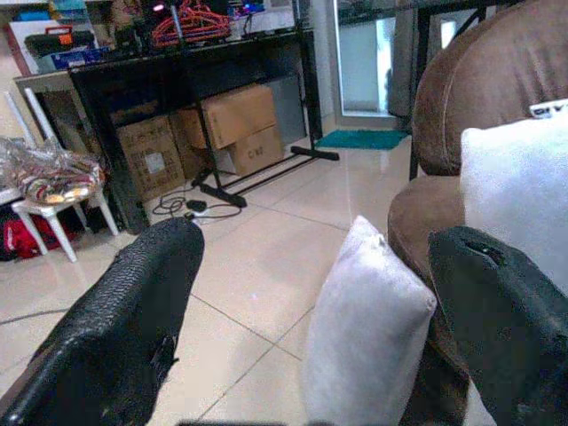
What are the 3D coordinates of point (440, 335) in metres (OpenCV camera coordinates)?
(0.241, 0.196, 0.574)

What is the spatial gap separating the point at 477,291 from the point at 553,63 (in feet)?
2.771

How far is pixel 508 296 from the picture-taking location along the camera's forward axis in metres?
0.068

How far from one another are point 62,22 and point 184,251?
6.973 ft

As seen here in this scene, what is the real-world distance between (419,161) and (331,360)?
47.9 cm

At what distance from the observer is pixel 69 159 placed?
1.360 meters

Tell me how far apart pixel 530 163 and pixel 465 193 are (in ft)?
0.213

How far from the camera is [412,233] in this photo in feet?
2.000

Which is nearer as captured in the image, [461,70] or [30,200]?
[461,70]

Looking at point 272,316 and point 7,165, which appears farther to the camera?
point 7,165

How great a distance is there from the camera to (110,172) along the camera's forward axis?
4.823 feet

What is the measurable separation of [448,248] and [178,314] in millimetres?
69

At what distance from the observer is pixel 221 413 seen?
78.8 cm

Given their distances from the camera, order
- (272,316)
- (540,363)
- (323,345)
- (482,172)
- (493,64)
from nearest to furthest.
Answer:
1. (540,363)
2. (482,172)
3. (323,345)
4. (493,64)
5. (272,316)

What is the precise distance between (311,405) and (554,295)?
0.673 m

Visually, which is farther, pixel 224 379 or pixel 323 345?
pixel 224 379

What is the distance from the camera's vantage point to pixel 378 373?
1.730 ft

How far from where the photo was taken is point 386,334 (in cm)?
50.5

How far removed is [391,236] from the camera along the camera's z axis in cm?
68.2

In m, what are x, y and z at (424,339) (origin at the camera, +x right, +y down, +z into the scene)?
(0.188, 0.176, 0.501)

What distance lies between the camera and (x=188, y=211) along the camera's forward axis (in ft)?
5.684

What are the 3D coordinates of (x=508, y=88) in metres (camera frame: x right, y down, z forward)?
(0.434, -0.248, 0.713)

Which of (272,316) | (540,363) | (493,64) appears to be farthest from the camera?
(272,316)
